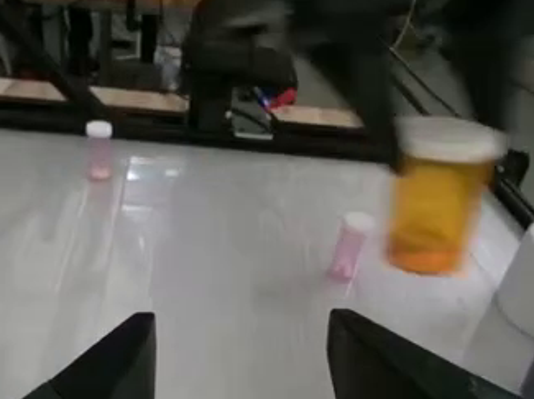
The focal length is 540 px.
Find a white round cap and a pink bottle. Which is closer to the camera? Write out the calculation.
White round cap: at (437, 138), depth: about 22.6 cm
Pink bottle: at (97, 128), depth: about 57.5 cm
Depths: 22.6 < 57.5
Closer: white round cap
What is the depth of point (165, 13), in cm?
155.9
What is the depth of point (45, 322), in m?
0.41
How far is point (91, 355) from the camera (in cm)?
8.5
